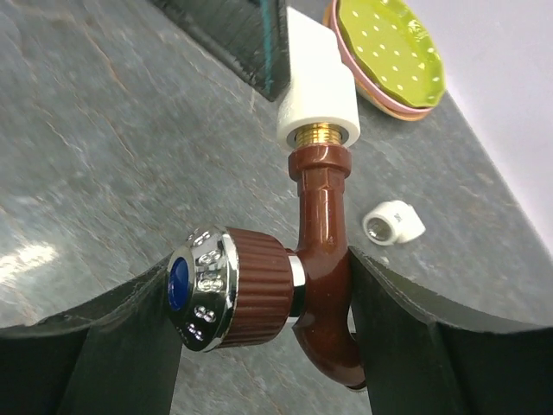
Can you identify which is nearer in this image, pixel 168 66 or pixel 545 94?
pixel 168 66

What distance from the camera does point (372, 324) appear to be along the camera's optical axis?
11.2 centimetres

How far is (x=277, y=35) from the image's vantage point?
12.8cm

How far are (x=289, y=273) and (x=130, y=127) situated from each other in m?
0.215

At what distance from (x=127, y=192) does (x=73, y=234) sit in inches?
1.86

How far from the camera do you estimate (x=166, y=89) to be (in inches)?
11.87

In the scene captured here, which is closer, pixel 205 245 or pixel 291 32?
pixel 205 245

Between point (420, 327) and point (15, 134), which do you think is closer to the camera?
point (420, 327)

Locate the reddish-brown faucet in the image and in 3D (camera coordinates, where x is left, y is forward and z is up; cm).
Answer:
(321, 234), at (-1.8, 13.2, -1.0)

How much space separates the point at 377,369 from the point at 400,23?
524 millimetres

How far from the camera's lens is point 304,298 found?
0.122 m

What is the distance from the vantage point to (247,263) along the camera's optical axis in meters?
0.109

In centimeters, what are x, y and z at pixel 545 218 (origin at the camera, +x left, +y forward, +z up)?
(-45.8, 56.5, -1.7)

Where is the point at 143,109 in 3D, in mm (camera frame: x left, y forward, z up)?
(111, 283, 83)

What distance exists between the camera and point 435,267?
15.66 inches

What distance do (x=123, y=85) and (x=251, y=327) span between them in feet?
0.836

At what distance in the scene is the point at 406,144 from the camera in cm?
45.8

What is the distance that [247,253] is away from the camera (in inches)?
4.39
